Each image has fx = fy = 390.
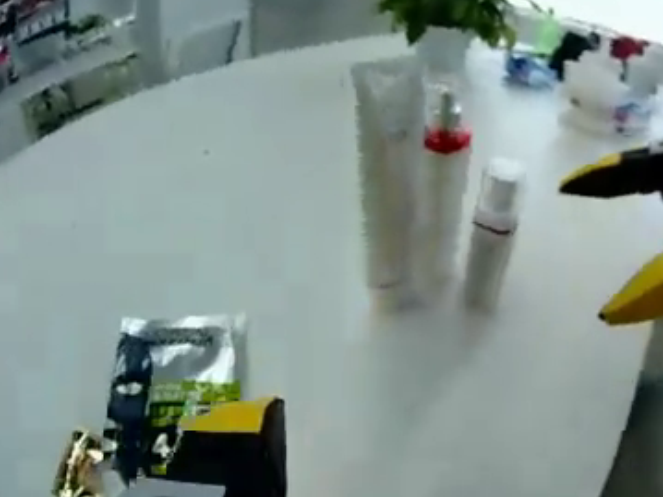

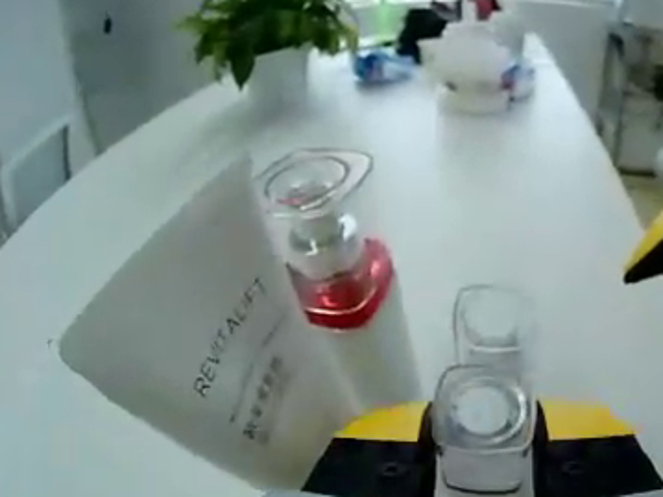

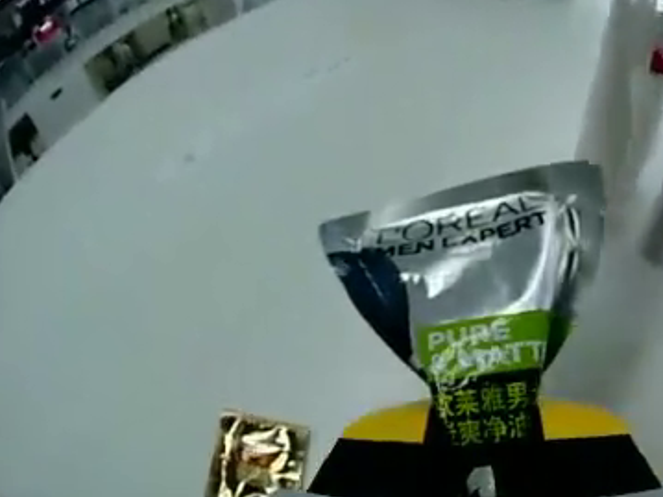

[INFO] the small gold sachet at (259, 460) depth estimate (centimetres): 22
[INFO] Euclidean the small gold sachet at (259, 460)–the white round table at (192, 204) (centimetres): 26
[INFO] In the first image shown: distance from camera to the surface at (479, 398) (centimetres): 24
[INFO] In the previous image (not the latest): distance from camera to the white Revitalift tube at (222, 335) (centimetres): 8
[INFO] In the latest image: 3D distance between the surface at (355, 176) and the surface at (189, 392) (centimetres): 23
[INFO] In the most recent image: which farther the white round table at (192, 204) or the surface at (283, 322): white round table at (192, 204)
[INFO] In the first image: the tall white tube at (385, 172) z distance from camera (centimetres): 23
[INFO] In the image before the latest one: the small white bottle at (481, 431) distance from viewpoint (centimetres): 9
